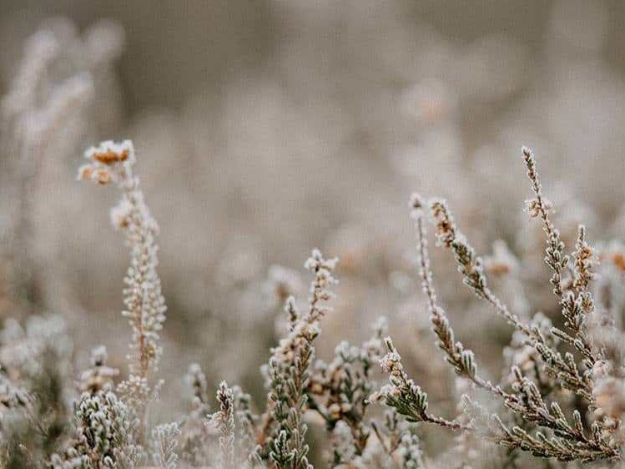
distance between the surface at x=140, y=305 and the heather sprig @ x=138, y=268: 0.6 in
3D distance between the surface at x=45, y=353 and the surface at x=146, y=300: 3.1 in
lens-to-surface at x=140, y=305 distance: 16.1 in
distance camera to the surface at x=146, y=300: 16.1 in
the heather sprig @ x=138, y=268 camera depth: 16.2 in
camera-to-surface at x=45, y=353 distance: 18.1 in
